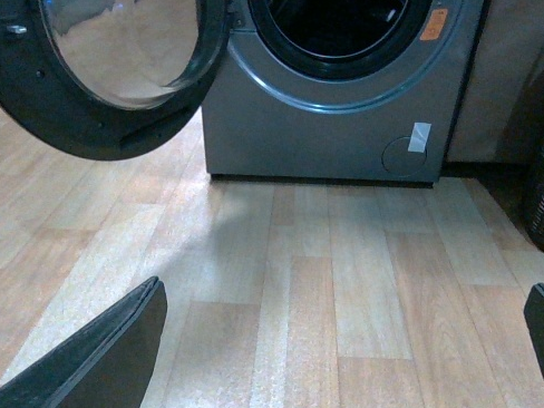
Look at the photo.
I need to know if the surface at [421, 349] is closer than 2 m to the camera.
yes
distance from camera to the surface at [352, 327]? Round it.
Seen from the camera, the surface at [352, 327] lies at a depth of 79 cm.
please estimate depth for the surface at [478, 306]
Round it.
The range from the camera to the surface at [478, 306] is 83 cm.
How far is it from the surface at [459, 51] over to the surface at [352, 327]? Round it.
The real-world distance between the surface at [459, 51] and the surface at [352, 327] is approximately 64 cm.
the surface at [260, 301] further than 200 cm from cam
no
